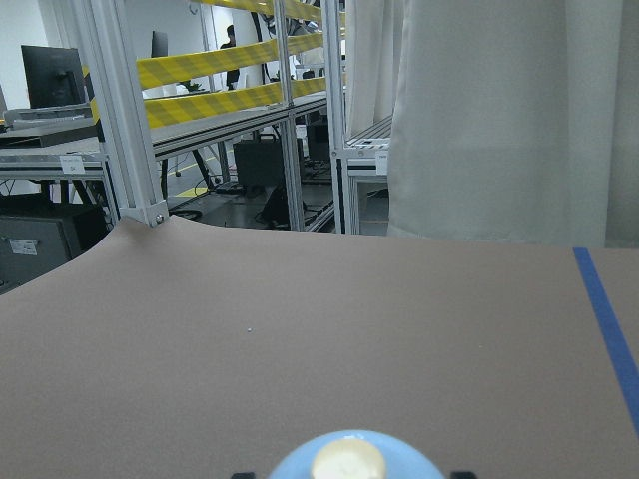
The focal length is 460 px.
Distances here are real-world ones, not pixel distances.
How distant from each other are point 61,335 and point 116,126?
0.267 meters

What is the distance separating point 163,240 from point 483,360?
0.371 metres

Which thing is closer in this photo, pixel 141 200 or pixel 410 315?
pixel 410 315

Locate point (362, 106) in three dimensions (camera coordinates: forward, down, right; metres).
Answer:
(1.205, -0.352, 0.113)

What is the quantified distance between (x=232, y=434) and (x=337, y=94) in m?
0.853

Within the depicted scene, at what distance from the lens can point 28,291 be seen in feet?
1.339

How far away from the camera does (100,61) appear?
1.625 ft

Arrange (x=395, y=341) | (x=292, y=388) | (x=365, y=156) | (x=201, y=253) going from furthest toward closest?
(x=365, y=156) → (x=201, y=253) → (x=395, y=341) → (x=292, y=388)

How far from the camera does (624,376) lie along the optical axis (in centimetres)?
23.7

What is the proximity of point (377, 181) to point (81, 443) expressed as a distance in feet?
2.835

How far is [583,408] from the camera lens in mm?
219

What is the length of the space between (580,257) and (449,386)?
0.198 metres

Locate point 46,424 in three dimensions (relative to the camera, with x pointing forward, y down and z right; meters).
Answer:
(0.243, 0.097, -0.144)

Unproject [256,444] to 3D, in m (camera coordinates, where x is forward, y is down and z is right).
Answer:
(0.216, 0.095, -0.030)

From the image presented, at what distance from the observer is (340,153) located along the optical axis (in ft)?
3.379

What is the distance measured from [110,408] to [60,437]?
0.026 metres

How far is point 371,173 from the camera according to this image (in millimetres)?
1020

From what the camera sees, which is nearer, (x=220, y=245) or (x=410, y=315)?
(x=410, y=315)

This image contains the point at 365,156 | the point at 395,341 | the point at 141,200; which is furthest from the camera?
the point at 365,156

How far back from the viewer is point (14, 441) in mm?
234

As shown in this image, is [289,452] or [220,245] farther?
[220,245]

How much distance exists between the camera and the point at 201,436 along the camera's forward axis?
22.6 cm

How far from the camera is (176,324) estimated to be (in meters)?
0.331
